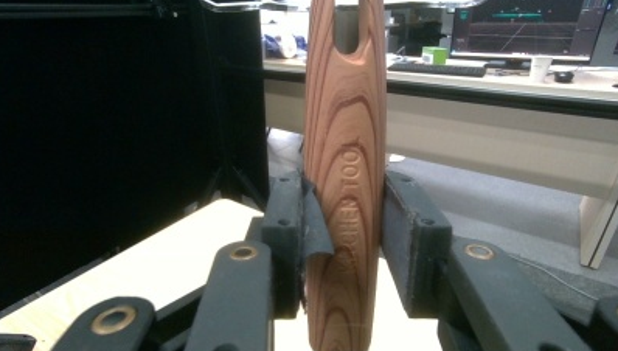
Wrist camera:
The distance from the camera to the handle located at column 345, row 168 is 0.09 metres.
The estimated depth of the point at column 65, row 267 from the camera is 1.23 metres.
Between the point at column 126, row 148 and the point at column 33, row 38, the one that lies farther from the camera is the point at column 126, row 148.
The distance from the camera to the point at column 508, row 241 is 1.56 metres.
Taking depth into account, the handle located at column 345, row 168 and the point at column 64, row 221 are 1.40 metres apart.
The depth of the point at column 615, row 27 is 1.35 metres.
